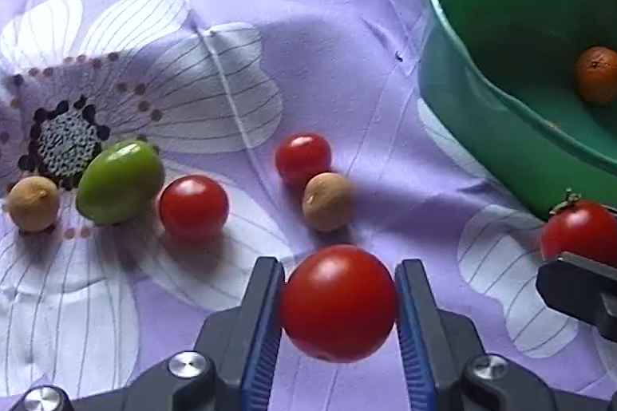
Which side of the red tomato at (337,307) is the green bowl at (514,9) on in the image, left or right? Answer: right
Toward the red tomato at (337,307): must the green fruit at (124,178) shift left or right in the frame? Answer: right
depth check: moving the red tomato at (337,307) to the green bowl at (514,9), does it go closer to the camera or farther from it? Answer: farther
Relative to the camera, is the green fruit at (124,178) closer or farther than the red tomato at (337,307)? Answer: farther
